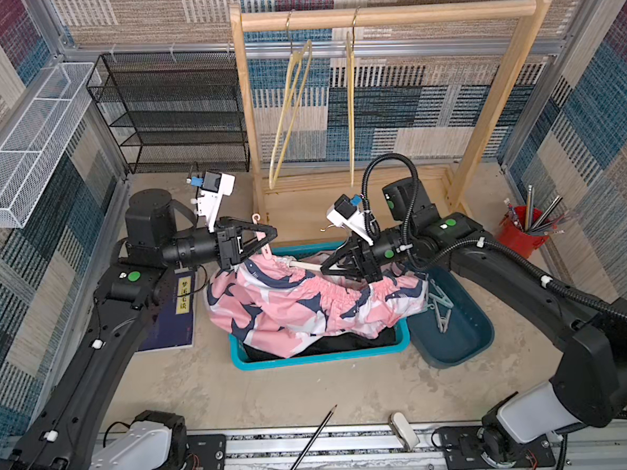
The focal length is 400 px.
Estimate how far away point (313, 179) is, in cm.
114.5
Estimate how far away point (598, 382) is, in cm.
42.8
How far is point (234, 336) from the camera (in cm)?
78.1
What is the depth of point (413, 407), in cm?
80.7
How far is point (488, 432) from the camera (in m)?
0.668
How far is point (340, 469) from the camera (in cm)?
74.4
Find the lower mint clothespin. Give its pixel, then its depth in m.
(439, 295), 0.941 m
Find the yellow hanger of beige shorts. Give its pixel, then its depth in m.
(289, 113), 1.135 m
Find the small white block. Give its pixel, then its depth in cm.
(404, 433), 75.2 cm
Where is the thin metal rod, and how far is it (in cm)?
(326, 421), 79.0 cm
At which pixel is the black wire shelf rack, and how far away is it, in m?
(168, 112), 1.116 m
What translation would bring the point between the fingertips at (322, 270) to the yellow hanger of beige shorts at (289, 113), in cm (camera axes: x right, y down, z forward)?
-7.1, -37.8, 40.0
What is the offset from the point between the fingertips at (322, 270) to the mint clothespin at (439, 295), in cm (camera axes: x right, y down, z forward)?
28.7, 9.4, 20.5
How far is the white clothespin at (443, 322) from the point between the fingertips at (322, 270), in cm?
35.4
